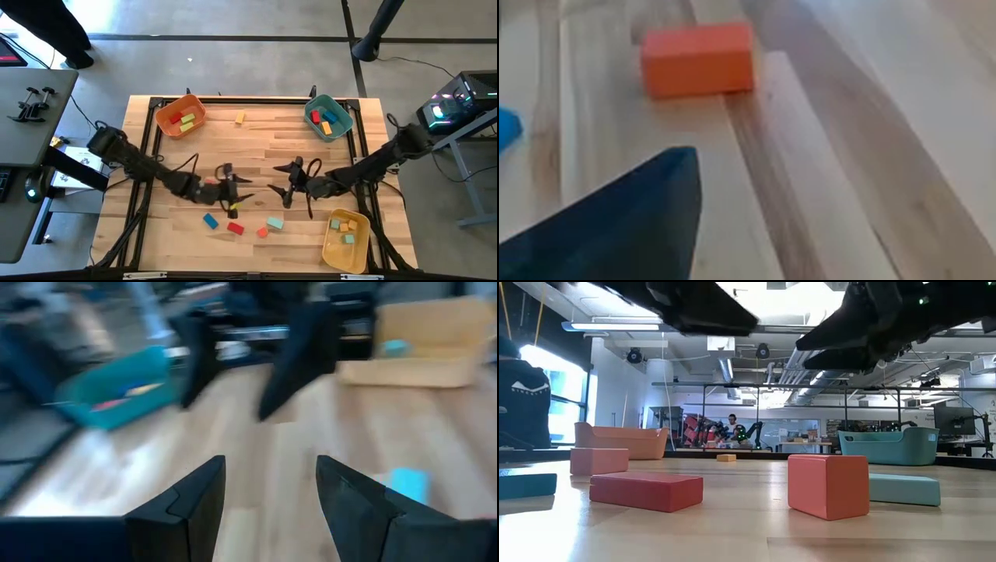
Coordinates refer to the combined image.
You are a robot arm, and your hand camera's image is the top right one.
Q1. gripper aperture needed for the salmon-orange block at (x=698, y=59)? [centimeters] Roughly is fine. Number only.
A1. 4

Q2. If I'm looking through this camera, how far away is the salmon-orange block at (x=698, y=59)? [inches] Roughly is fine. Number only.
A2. 14

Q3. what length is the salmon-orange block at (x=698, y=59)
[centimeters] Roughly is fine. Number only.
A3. 6

